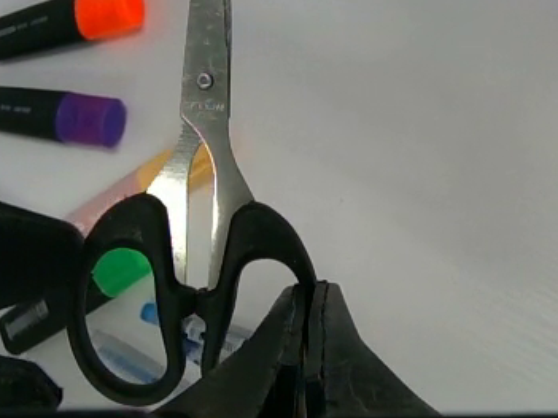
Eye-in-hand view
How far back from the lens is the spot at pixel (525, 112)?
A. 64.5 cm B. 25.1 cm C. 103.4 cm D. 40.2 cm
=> B.
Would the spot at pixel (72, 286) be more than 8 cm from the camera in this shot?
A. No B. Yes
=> B.
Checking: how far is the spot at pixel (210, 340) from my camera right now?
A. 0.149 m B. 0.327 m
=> A.
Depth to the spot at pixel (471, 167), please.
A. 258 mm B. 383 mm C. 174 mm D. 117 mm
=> A.
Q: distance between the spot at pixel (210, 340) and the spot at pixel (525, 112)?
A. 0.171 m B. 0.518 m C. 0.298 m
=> A.
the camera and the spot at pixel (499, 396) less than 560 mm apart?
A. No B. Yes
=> B.
